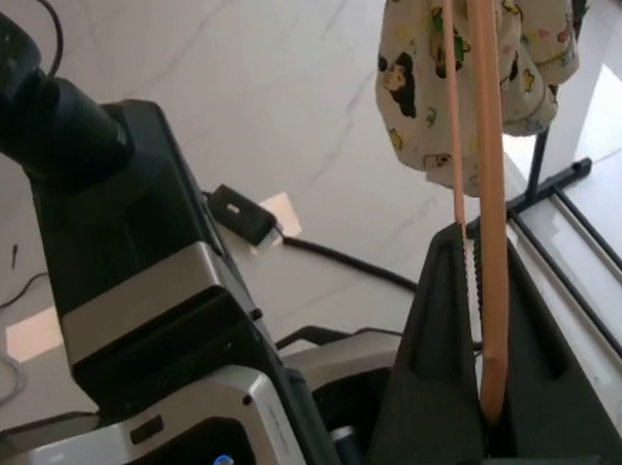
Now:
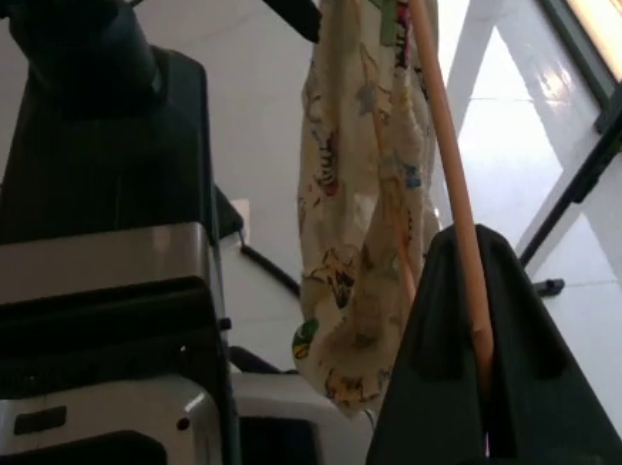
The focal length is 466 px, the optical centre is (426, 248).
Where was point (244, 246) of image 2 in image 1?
[285, 239]
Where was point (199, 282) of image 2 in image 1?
[219, 289]
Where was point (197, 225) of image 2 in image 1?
[200, 243]
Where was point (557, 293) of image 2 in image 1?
[586, 174]
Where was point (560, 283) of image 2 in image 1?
[587, 162]
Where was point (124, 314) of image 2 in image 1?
[170, 335]
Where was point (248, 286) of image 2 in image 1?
[302, 271]
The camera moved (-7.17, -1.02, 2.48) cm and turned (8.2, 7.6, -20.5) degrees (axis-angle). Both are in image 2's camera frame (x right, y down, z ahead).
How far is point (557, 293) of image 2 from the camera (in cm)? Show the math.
In image 1: (586, 174)
Lens distortion: small
Without the rotation = (586, 174) rotated by (-8.2, -7.6, 20.5) degrees = (524, 289)
Parallax in x = 524 − 557 = -33 px
Pixels from centre = 524 − 426 = 98 px
Depth = (focal length × move right − pixels from centre × move ahead) ÷ parallax = (466 × (-7.17) − 98 × 2.48) ÷ (-33) = (-3341.22 − 243.04) ÷ (-33) = -3584.26 ÷ (-33) = 108.6 cm
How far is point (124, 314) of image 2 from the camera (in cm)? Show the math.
In image 1: (170, 335)
Lens distortion: small
Without the rotation = (170, 335) rotated by (-8.2, -7.6, 20.5) degrees = (47, 296)
Parallax in x = 47 − 124 = -77 px
Pixels from centre = 47 − 426 = -379 px
Depth = (focal length × move right − pixels from centre × move ahead) ÷ parallax = (466 × (-7.17) − (-379) × 2.48) ÷ (-77) = (-3341.22 − (-939.92)) ÷ (-77) = -2401.3 ÷ (-77) = 31.2 cm
